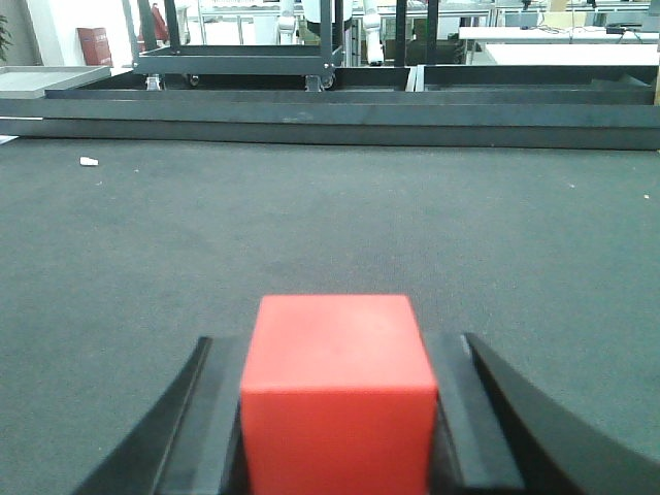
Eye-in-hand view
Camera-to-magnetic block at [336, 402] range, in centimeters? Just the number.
8.5
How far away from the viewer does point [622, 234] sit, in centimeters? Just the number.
62.5
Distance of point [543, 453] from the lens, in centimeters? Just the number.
7.5
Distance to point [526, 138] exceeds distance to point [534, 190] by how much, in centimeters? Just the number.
16.1
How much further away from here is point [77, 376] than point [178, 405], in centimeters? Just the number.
34.8
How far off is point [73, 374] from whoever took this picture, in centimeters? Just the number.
43.8
